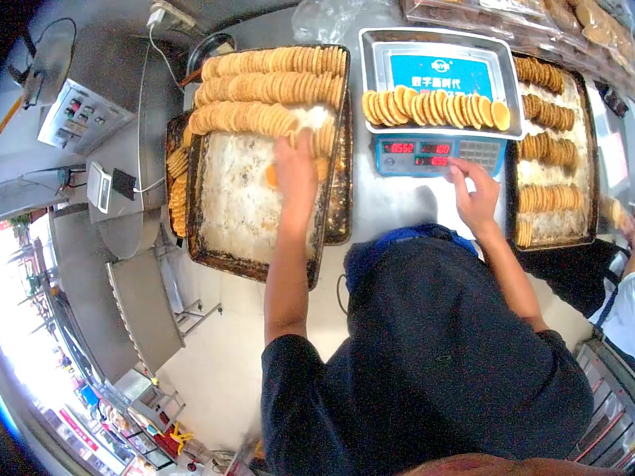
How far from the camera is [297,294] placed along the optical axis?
1.498 ft

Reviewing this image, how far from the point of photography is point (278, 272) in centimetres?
46.1

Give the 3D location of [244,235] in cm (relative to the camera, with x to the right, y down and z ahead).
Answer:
(-19.9, -0.6, 65.0)

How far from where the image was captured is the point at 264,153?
22.98 inches

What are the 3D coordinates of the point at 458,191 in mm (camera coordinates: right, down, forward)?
(230, -76, 349)

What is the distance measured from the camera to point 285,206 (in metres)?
0.47

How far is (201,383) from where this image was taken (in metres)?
2.27

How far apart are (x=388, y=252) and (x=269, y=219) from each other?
31.3 cm

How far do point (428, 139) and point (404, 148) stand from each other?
63 millimetres

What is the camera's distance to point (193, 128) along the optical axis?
547 mm

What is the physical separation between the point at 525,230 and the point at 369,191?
46.6 centimetres

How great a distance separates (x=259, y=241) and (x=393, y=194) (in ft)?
1.23

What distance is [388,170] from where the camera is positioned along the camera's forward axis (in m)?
0.57

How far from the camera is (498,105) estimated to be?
0.38 meters

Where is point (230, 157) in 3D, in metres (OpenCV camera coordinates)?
(-0.240, -0.215, 0.609)

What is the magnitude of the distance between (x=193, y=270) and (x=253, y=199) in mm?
1615

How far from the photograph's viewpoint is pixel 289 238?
1.511 ft
